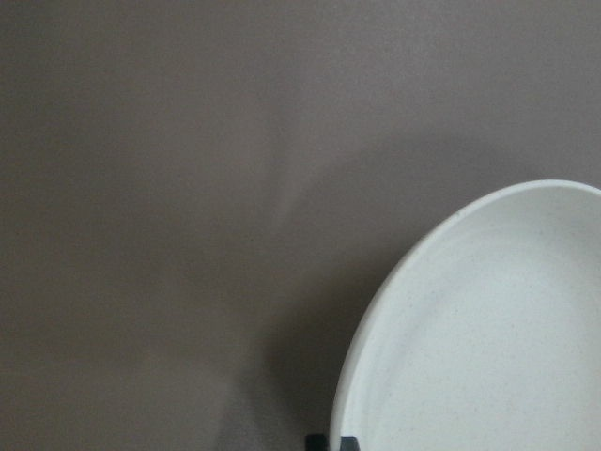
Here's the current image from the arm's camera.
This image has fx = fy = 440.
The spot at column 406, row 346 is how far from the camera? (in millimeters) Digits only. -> 175
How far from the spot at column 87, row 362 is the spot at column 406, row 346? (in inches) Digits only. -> 4.9
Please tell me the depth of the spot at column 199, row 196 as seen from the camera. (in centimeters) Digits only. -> 17.9
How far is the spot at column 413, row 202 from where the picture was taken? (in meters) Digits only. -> 0.207
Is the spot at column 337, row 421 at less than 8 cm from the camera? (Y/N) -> N
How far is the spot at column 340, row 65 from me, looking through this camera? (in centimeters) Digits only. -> 19.6
